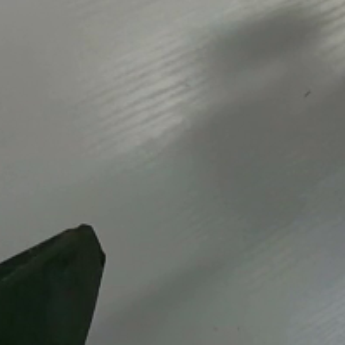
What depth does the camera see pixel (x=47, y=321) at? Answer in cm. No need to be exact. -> 13 centimeters
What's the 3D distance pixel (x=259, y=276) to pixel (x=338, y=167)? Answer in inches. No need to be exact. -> 3 inches
